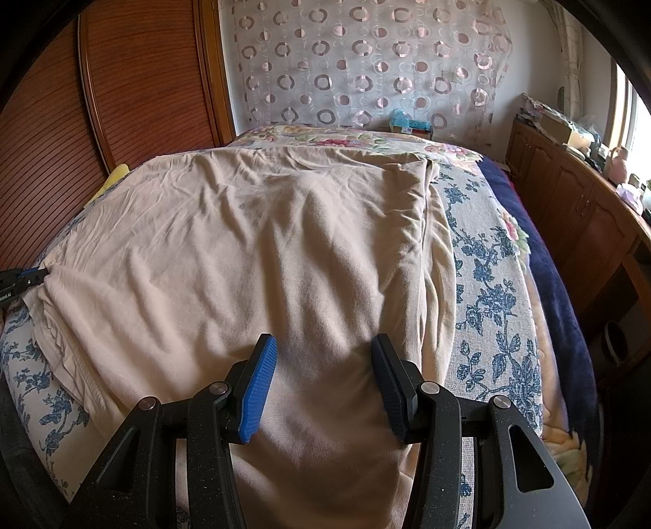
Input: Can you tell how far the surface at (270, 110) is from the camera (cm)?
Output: Roughly 187.9 cm from the viewpoint.
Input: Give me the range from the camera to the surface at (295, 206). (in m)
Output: Approximately 0.177 m.
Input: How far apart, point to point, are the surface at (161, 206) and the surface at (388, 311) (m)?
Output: Close to 0.233 m.
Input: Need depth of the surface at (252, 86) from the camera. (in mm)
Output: Its depth is about 1708 mm.
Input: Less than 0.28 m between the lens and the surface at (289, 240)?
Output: Yes.
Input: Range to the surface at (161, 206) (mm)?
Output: Its depth is about 212 mm.
